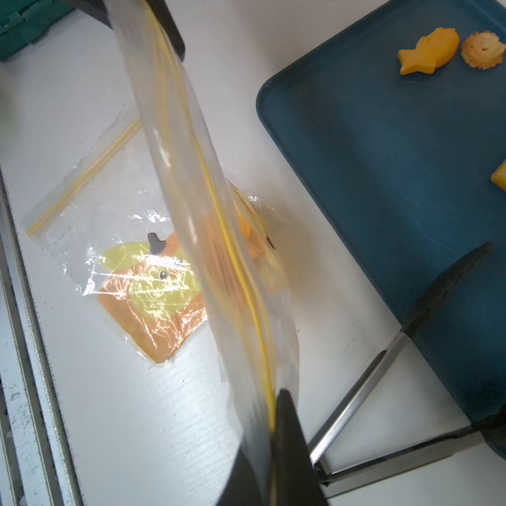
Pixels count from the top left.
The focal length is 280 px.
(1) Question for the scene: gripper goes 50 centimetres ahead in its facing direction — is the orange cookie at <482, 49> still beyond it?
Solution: No
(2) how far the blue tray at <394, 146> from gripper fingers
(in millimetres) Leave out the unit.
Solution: 256
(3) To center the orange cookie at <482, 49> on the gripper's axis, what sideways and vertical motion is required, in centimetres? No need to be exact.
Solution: right: 21, up: 13
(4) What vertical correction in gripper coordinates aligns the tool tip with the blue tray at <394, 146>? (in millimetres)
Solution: up: 48
